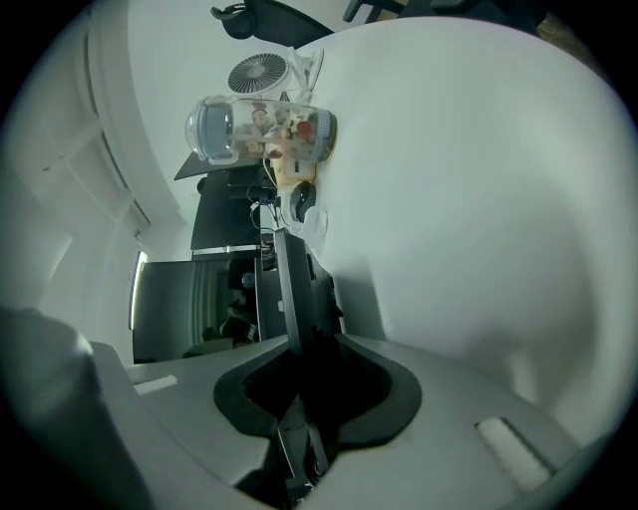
* **point <289, 282> distance from viewpoint:** 86 millimetres
* **point <450, 222> z-depth:** 64 millimetres
* **depth reading for point <236, 354>:** 68 millimetres
* **point <353, 185> depth value:** 143 millimetres
* **point <283, 193> distance from viewpoint:** 425 millimetres
